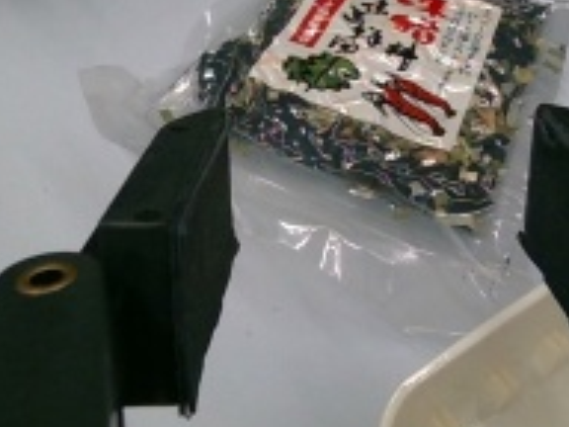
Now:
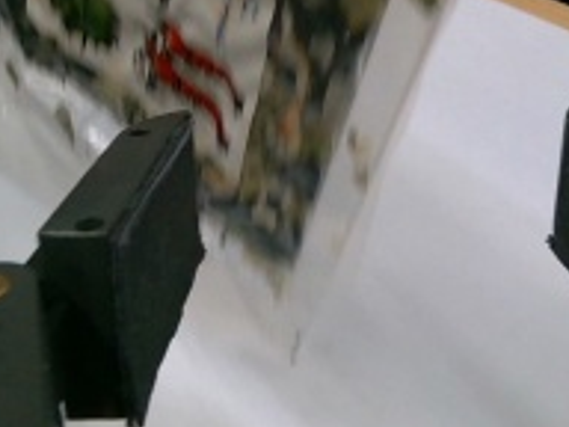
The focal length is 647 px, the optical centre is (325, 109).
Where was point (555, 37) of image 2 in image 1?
out of view
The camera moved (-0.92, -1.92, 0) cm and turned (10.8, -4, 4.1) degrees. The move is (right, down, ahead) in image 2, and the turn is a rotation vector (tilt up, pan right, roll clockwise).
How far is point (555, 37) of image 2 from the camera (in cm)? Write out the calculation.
In image 1: out of view, so can't triangulate
Depth by eye ≈ 50.5 cm
